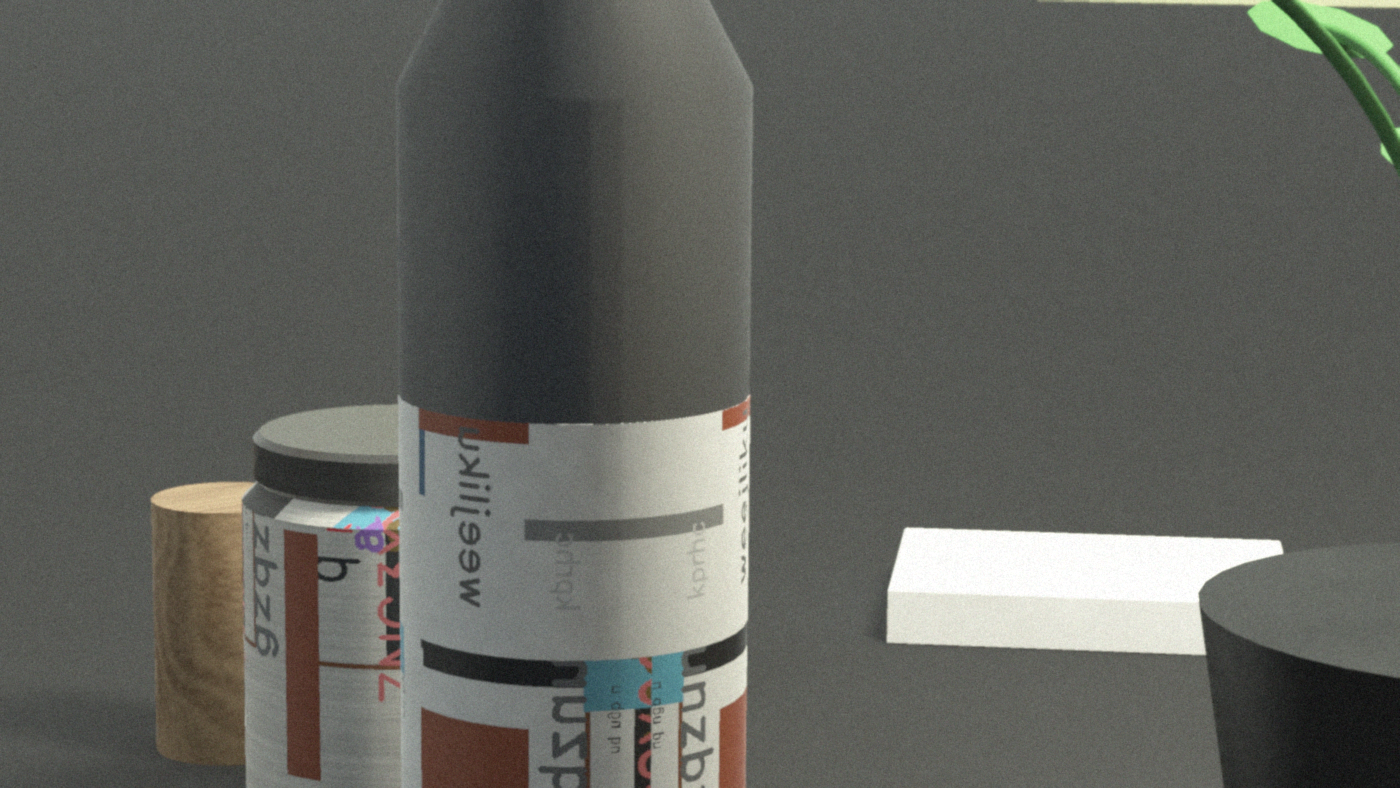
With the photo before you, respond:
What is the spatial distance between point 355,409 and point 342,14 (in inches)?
157.38

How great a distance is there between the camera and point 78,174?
105.54 inches

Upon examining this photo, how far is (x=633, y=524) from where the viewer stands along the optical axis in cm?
76.7

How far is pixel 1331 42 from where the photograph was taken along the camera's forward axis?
0.685m

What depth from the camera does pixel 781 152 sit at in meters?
2.907

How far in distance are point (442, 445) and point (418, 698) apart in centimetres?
6.7

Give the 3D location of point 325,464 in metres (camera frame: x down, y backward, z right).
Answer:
(0.020, -0.891, -0.104)

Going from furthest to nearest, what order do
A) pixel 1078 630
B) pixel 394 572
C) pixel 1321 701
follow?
1. pixel 1078 630
2. pixel 394 572
3. pixel 1321 701

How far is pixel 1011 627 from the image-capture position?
116.4 centimetres

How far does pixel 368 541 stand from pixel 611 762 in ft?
0.463

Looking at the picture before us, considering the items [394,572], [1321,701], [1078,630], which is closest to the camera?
[1321,701]

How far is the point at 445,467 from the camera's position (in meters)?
0.773

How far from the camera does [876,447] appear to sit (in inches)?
60.62

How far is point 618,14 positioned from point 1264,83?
3063 millimetres

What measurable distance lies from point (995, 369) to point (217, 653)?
0.823 m

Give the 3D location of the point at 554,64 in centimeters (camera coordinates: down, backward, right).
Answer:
(-7.7, -74.9, -3.4)

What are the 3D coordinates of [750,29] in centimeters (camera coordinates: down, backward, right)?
(-52.7, -461.6, 7.3)

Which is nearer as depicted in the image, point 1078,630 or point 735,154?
point 735,154

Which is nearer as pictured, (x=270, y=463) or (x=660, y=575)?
(x=660, y=575)

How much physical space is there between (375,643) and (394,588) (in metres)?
0.017

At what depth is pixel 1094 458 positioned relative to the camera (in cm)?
151.8

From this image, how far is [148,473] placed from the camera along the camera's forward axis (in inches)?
57.66
